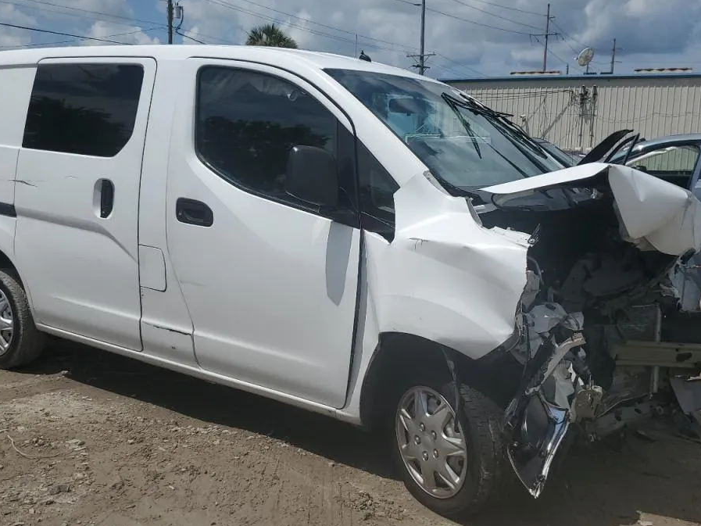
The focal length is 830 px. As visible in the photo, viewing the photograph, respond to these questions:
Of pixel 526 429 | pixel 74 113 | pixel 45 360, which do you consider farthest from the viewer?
pixel 45 360

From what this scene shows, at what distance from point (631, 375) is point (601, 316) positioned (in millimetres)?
313

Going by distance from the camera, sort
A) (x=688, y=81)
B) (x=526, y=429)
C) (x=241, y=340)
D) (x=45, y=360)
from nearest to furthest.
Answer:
(x=526, y=429) → (x=241, y=340) → (x=45, y=360) → (x=688, y=81)

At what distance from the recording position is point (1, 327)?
5.54m

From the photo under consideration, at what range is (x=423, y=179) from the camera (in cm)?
359

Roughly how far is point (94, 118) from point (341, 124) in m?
1.74

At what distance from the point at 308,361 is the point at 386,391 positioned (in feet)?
1.31

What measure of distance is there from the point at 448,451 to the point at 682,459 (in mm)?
1644

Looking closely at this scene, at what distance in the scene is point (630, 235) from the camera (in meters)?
3.48

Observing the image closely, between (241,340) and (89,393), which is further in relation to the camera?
(89,393)

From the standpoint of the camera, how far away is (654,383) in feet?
12.7

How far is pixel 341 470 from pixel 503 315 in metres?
1.45

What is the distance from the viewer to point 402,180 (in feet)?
12.0

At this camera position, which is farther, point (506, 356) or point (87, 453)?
point (87, 453)

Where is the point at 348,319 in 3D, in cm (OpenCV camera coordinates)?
(-1, 26, 378)

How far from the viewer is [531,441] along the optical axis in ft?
11.1

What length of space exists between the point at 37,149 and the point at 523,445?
3.48 m

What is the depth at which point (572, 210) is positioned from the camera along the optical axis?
3735mm

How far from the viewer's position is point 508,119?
514 cm

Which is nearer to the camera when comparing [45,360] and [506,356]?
[506,356]

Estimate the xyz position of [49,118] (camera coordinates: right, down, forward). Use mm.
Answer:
(-1863, -895, 5080)

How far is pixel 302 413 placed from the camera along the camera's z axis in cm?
500

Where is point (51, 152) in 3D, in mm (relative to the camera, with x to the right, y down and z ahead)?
(-1831, -674, 5014)
